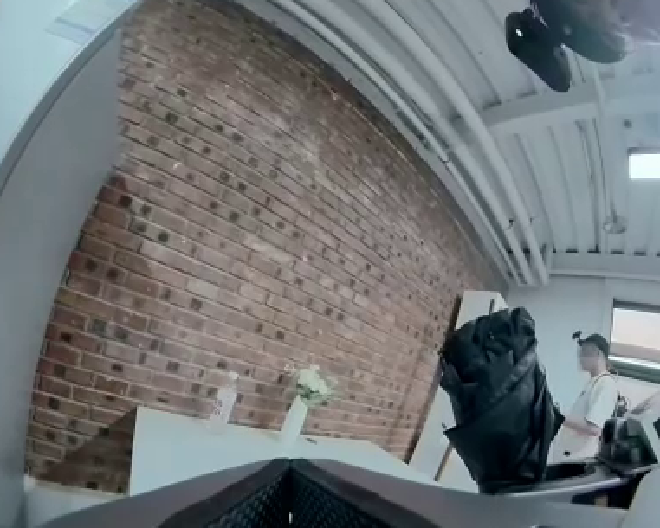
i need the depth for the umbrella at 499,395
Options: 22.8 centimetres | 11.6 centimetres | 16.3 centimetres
16.3 centimetres
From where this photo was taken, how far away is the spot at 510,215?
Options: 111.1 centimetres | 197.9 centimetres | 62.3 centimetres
197.9 centimetres
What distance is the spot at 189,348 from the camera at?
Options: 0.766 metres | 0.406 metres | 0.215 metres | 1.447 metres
0.766 metres
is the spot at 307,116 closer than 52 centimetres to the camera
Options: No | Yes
No
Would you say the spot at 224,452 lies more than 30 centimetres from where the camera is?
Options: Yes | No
Yes
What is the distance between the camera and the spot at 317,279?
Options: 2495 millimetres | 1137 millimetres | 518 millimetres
1137 millimetres
